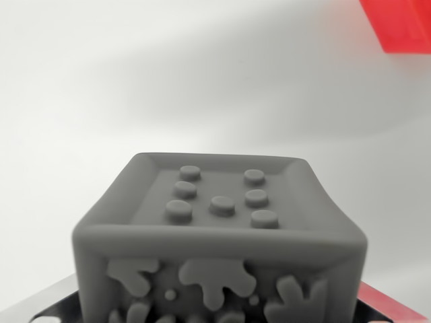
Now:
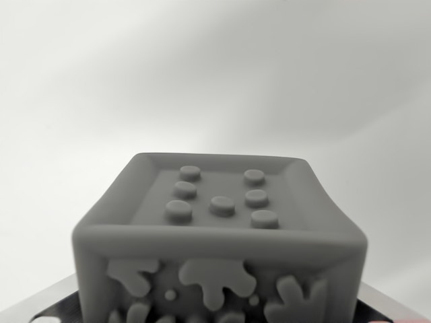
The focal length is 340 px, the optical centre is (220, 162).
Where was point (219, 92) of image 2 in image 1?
[179, 141]
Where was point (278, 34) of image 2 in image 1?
[237, 103]
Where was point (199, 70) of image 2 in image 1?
[165, 119]
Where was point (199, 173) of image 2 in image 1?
moved
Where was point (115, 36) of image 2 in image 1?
[95, 77]
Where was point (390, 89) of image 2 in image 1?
[324, 166]
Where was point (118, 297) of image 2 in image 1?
on the gripper
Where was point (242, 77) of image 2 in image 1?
[202, 132]
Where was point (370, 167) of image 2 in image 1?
hidden
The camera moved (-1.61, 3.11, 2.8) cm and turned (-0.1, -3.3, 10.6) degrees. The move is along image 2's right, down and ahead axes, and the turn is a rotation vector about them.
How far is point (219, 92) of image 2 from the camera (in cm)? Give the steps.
Match in image 1: (179, 141)
Lens distortion: small
With the camera's turn undone = (179, 141) rotated by (0.1, 3.3, -10.6) degrees = (195, 147)
Shift in y = 147 - 92 = 55 px
Pixels from centre = 147 - 162 = -15 px
Depth = (focal length * move down - pixels from centre * move ahead) / shift = (340 * 3.11 - (-15) * 2.8) / 55 = (1057.4 - (-42)) / 55 = 1099.4 / 55 = 20.0 cm
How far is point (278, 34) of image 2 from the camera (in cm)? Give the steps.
Match in image 1: (237, 103)
Lens distortion: small
With the camera's turn undone = (237, 103) rotated by (0.1, 3.3, -10.6) degrees = (245, 98)
Shift in y = 98 - 34 = 64 px
Pixels from centre = 98 - 162 = -64 px
Depth = (focal length * move down - pixels from centre * move ahead) / shift = (340 * 3.11 - (-64) * 2.8) / 64 = (1057.4 - (-179.2)) / 64 = 1236.6 / 64 = 19.3 cm
